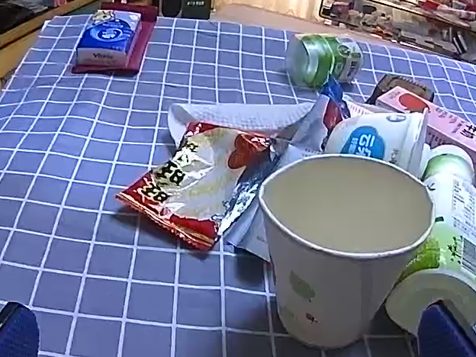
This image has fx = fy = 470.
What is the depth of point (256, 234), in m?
0.27
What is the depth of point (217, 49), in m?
0.52
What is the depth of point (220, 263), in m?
0.28
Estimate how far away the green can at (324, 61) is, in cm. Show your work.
Real size: about 8.1 cm
Edge pixels: (285, 61), (360, 61)
Size in the image = 360 - 285 = 75 px
Depth = focal length * real size / size in the image = 470 * 8.1 / 75 = 50.8 cm
